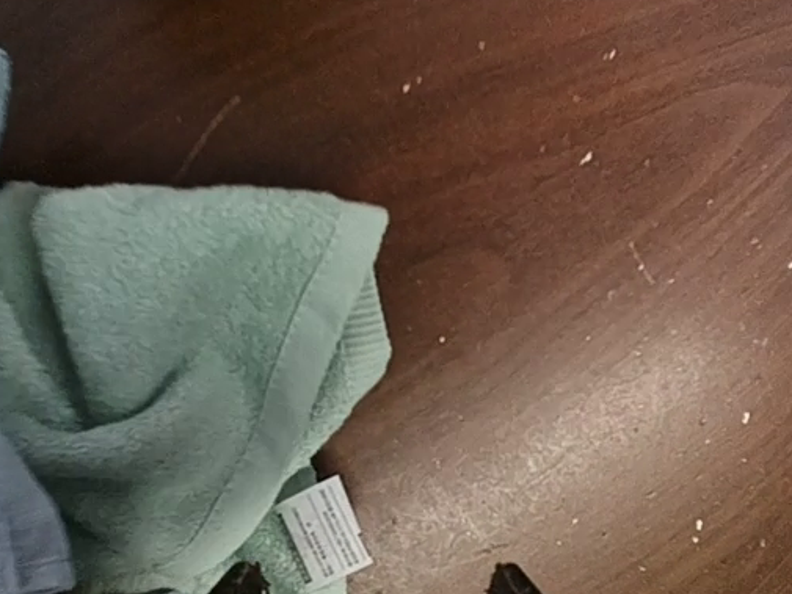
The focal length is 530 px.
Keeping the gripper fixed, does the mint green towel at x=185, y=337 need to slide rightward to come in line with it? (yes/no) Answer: yes
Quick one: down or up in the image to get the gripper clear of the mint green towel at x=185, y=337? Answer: down
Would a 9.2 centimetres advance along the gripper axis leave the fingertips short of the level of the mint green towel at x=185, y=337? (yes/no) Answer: no
